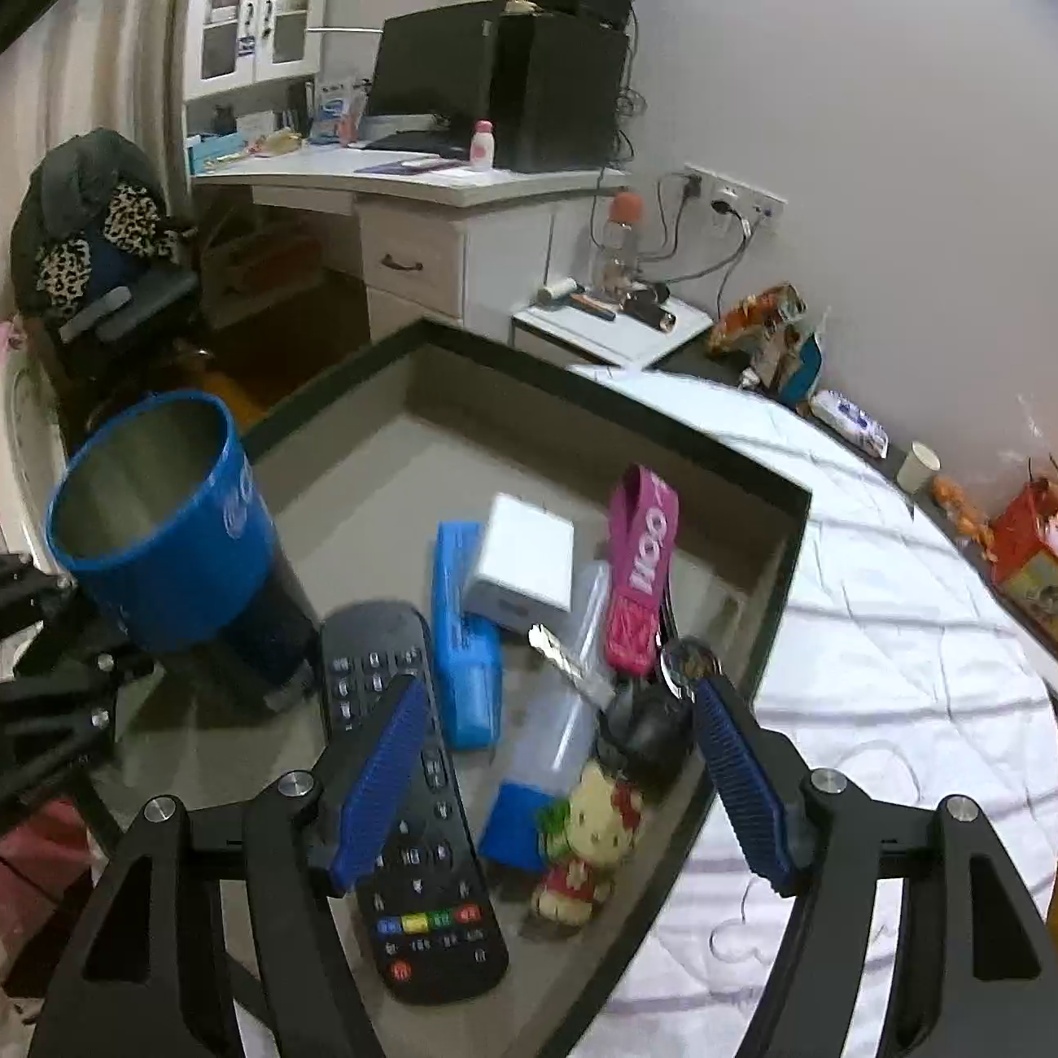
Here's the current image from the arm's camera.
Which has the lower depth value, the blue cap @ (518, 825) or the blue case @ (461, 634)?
The blue cap is nearer.
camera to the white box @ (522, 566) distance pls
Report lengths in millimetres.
189 millimetres or so.
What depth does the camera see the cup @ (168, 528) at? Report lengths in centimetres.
Roughly 8.9 centimetres from the viewpoint.
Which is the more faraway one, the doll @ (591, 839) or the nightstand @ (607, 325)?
The nightstand sits farther back.
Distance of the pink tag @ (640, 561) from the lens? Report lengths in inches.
Somewhere near 8.1 inches.
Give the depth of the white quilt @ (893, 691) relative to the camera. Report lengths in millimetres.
Around 217 millimetres.
